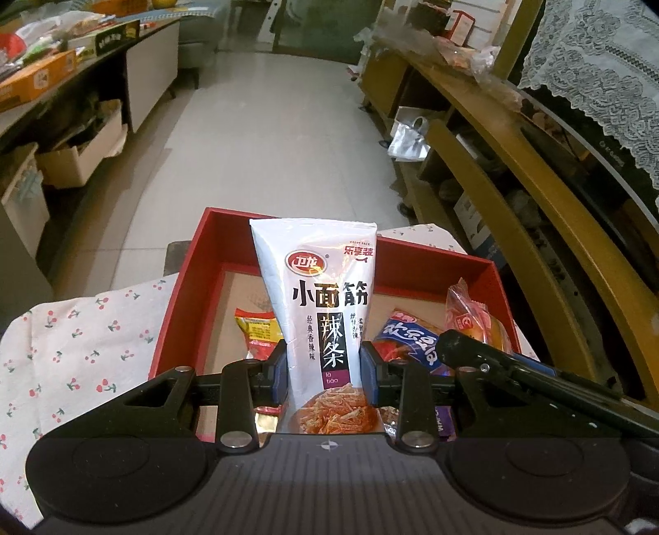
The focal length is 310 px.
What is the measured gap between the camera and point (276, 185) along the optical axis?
2.727ft

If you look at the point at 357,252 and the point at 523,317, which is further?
the point at 523,317

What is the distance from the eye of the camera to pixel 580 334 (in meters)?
0.300

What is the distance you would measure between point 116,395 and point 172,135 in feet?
3.242

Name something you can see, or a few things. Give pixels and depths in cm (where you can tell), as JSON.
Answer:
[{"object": "orange clear-film packet", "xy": [469, 319]}, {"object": "small red-and-yellow sachet", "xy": [257, 335], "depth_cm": 22.8}, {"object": "blue crinkled wrapper", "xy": [412, 346], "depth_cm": 24.4}, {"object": "red rectangular tray", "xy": [185, 296], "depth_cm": 20.4}, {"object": "tall white snack pouch", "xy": [317, 304], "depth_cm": 14.7}]

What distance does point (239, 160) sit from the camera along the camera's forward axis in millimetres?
871

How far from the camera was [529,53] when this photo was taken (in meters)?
0.482

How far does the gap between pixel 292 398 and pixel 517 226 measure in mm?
446

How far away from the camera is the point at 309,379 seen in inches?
5.34

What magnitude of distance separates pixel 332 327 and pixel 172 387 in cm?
8.1

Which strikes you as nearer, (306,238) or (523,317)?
(306,238)

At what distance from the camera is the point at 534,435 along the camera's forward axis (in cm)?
5.2

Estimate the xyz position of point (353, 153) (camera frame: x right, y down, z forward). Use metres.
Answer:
(0.092, -0.441, 1.035)

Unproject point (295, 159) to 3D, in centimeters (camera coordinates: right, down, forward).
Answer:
(-10.3, -37.9, 93.6)

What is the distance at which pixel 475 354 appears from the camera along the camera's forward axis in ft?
0.416

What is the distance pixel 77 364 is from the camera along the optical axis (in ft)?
0.632

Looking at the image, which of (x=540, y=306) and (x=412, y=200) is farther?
(x=412, y=200)

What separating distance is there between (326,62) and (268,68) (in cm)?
55.3
